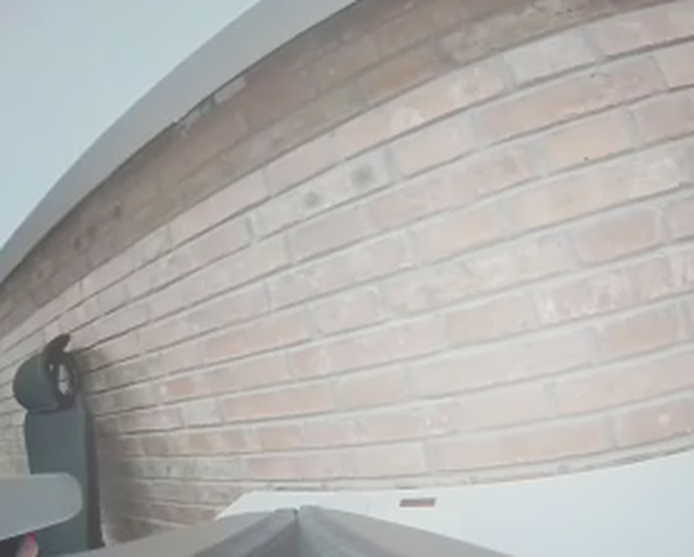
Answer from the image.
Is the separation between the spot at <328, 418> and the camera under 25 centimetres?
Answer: no
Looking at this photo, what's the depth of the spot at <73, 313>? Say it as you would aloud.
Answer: eighty-five centimetres
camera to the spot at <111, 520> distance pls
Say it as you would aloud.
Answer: eighty-seven centimetres
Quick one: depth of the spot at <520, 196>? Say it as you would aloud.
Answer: forty-six centimetres
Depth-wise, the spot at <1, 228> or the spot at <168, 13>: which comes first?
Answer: the spot at <168, 13>
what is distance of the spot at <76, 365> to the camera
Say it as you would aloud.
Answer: eighty-one centimetres
